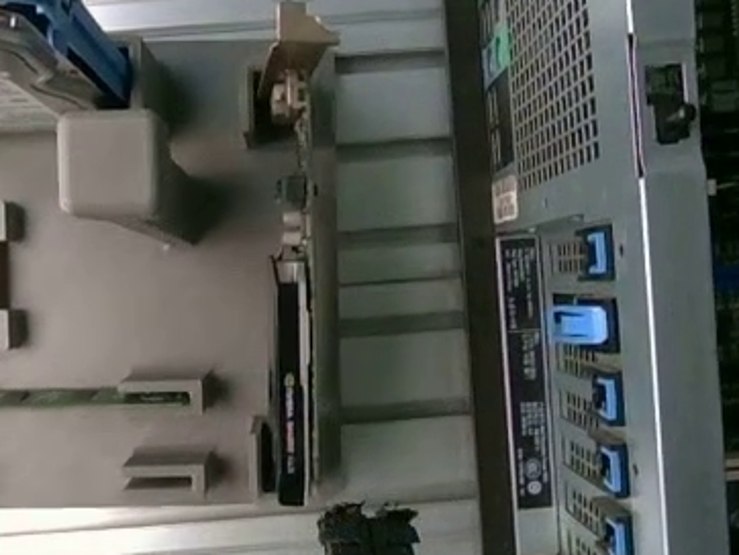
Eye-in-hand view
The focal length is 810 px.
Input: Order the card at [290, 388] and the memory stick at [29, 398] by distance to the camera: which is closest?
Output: card
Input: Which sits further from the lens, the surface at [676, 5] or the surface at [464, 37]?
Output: surface at [464, 37]
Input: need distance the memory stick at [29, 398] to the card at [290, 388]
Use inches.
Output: 5
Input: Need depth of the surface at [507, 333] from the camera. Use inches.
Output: 14
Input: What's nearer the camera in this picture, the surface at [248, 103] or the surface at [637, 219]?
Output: surface at [637, 219]
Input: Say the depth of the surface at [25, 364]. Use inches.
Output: 14
